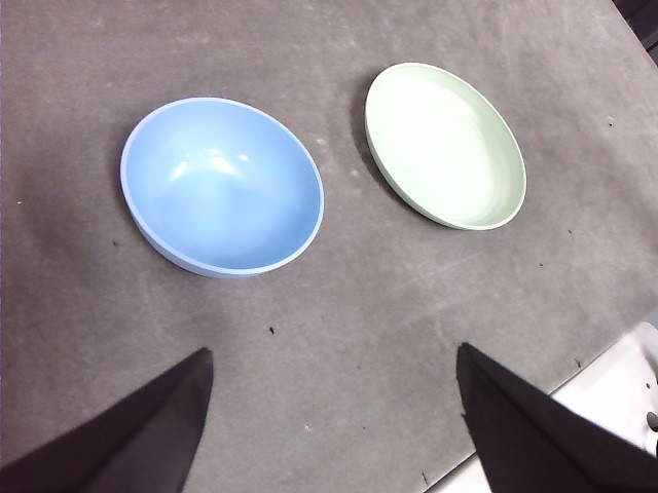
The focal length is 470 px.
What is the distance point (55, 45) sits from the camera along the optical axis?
359 mm

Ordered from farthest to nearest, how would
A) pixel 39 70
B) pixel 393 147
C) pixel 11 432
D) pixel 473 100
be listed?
pixel 473 100, pixel 393 147, pixel 39 70, pixel 11 432

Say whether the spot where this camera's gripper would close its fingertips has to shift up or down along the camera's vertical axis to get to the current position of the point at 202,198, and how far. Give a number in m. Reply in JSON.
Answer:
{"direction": "up", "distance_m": 0.066}

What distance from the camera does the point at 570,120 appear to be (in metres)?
0.66

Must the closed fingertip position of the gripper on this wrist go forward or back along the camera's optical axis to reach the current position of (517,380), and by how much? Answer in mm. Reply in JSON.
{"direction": "back", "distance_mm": 23}

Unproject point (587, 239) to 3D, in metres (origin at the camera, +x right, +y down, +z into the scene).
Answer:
(0.302, -0.009, 0.565)

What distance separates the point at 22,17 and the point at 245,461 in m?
0.37

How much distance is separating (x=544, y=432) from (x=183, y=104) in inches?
12.24

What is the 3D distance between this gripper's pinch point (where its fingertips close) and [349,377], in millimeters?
244

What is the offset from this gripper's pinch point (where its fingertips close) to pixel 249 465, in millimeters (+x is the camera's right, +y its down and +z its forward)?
(-57, 111, 178)

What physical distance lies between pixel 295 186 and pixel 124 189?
128mm

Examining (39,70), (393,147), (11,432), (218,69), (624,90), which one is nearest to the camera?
(11,432)

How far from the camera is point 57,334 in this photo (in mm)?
284

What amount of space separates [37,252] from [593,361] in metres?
0.50

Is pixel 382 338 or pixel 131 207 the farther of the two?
pixel 382 338

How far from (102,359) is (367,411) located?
7.36 inches

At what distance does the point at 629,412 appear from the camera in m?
0.47

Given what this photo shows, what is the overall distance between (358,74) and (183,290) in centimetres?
30.6

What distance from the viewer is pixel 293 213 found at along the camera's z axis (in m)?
0.36

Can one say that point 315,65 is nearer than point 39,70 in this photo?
No

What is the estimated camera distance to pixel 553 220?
0.55 m

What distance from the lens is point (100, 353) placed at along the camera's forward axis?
0.29 metres

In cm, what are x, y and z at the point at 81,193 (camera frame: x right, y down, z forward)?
(-17.6, -3.7, 32.4)

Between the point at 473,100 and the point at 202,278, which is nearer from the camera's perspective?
the point at 202,278

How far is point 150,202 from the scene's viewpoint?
12.62 inches

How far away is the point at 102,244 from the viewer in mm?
317

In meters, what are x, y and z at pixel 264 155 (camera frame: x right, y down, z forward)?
(-0.057, -0.072, 0.368)
